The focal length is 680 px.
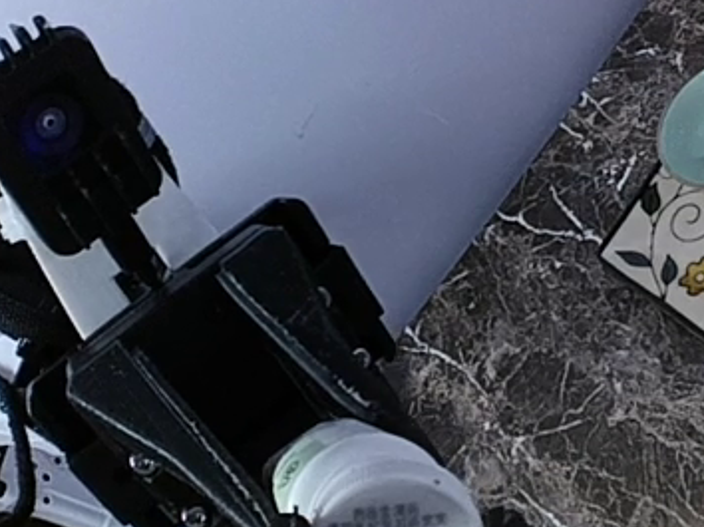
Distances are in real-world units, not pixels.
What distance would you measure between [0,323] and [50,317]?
2.7 cm

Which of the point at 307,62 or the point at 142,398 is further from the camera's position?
the point at 307,62

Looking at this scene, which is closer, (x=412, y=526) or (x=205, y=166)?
(x=412, y=526)

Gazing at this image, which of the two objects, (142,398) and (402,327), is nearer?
(142,398)

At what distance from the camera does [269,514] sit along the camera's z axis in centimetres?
11.8

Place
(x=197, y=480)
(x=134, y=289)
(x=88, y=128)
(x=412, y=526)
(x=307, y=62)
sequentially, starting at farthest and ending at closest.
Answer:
(x=307, y=62) → (x=134, y=289) → (x=88, y=128) → (x=197, y=480) → (x=412, y=526)

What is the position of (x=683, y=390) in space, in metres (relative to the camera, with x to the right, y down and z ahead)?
(0.240, 0.097, 0.454)

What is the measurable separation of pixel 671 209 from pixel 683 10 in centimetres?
25.7

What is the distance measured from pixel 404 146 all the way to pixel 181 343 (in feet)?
1.889

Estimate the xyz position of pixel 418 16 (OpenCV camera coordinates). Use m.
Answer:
(0.068, -0.253, 0.668)

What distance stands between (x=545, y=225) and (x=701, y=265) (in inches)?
7.68

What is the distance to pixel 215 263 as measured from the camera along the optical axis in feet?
0.575

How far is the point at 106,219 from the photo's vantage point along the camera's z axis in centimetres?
16.1

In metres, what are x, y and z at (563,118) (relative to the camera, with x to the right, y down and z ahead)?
(0.230, -0.156, 0.704)

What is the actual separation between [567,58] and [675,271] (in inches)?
13.70

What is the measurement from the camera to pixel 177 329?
173mm

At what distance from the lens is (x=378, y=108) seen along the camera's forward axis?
2.282ft

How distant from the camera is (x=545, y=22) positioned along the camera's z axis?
71.3 centimetres

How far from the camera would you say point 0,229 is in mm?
220

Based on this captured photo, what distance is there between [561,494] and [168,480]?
409 mm

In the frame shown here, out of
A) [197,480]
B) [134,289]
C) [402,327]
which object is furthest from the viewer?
[402,327]

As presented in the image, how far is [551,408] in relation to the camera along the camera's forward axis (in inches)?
21.42

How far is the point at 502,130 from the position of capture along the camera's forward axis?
2.456 ft
